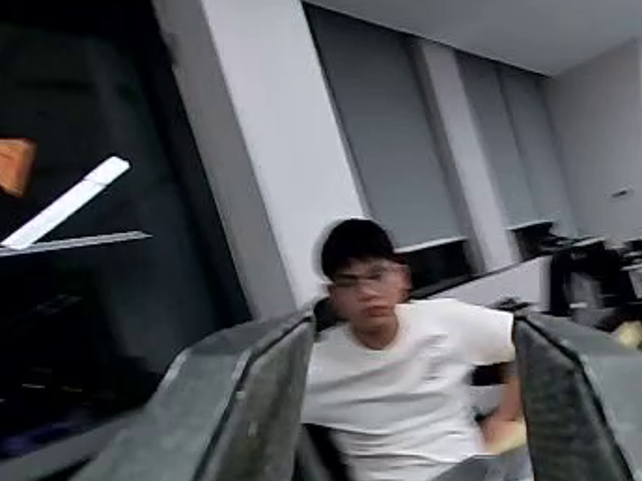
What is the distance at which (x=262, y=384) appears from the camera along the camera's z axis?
0.251ft

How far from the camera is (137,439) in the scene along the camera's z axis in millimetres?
66

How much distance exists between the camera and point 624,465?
54 mm

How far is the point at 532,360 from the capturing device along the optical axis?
8.3cm

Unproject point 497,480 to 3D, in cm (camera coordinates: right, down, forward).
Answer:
(23.6, 32.3, 71.5)

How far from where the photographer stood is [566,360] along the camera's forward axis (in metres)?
0.07

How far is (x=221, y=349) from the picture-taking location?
0.08m

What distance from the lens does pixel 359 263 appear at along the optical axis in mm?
1192

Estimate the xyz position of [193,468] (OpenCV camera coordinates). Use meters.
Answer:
(-0.013, 0.024, 0.061)

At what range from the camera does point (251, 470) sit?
7.1cm

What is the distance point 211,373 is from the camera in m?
0.07

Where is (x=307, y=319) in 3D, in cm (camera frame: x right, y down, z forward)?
(-0.2, 1.4, 9.7)
